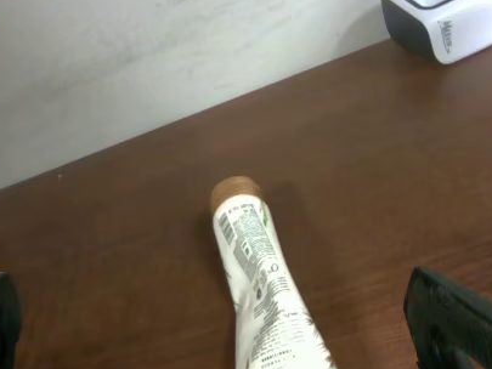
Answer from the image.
1. Which of these is nearer to the robot's fingertips: the tan cap at (236, 185) or the white tube at (280, 342)?
[A] the tan cap [B] the white tube
B
